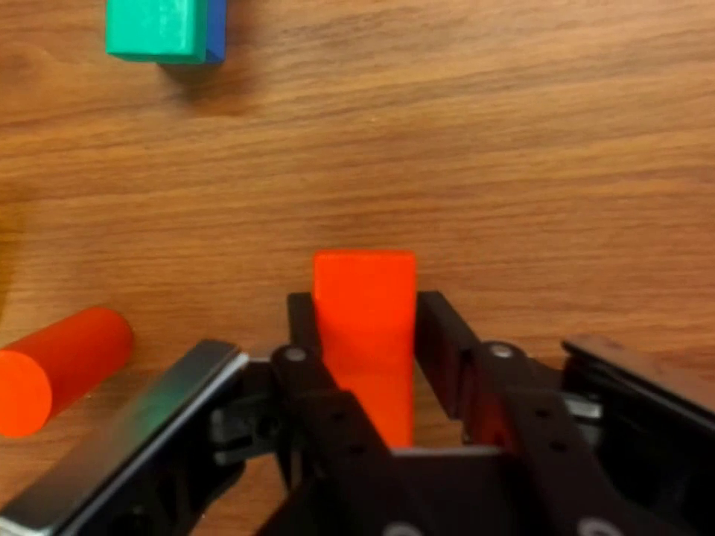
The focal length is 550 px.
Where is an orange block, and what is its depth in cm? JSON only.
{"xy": [32, 377], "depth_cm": 17.8}
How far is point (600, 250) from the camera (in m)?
0.20
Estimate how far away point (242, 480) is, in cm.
10.4
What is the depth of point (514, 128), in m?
0.19
